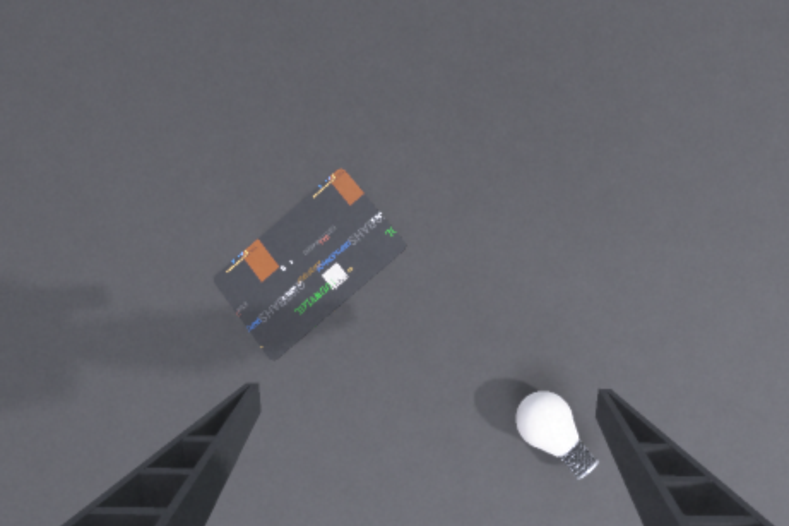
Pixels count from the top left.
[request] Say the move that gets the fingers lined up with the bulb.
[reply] 4.9 centimeters to the right, then 4.6 centimeters down.
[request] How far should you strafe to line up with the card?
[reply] 6.0 centimeters to the left.
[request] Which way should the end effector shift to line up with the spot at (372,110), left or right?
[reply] Left.
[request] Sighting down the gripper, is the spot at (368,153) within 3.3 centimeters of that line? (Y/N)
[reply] N.
